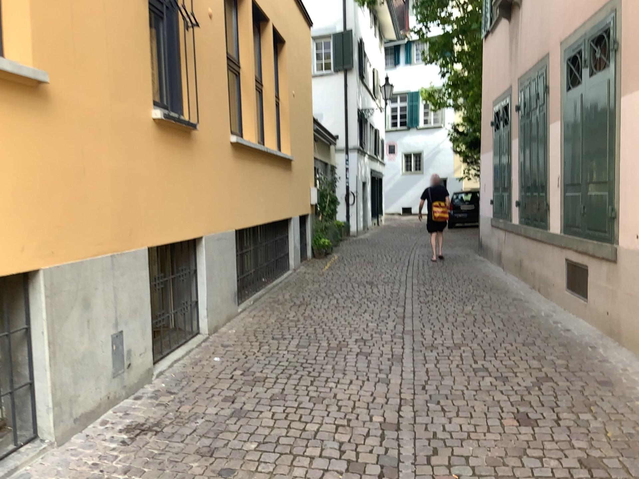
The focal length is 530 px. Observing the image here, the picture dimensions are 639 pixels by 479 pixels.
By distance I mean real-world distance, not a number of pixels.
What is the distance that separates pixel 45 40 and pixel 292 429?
8.85 feet

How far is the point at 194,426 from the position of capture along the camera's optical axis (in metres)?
3.32

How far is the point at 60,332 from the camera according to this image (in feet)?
10.2

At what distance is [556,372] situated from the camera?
412cm

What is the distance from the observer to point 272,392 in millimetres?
3904

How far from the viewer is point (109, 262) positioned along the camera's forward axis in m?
3.59

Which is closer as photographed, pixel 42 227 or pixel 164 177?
pixel 42 227

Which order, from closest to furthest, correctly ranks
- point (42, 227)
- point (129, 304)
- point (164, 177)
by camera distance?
1. point (42, 227)
2. point (129, 304)
3. point (164, 177)

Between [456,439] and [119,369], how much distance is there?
227cm

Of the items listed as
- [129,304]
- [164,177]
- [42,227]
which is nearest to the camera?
[42,227]

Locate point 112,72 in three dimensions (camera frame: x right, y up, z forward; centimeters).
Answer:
(-138, 114, 364)

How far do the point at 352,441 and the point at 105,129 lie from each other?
8.34 feet

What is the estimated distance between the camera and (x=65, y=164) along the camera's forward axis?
10.3 feet

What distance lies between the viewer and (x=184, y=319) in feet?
16.1

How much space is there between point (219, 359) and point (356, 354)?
1217mm

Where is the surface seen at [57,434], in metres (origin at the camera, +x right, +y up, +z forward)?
(-1.48, -1.12, 3.08)

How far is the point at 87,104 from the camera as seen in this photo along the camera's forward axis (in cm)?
336

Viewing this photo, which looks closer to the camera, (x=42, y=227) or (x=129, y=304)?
(x=42, y=227)

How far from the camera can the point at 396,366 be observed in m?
4.43

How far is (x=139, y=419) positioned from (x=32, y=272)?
1.17 m

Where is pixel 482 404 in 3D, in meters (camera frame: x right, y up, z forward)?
(1.13, -1.11, 3.60)

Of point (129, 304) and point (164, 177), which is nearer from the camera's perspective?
point (129, 304)

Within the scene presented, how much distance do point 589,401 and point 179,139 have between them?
379 centimetres
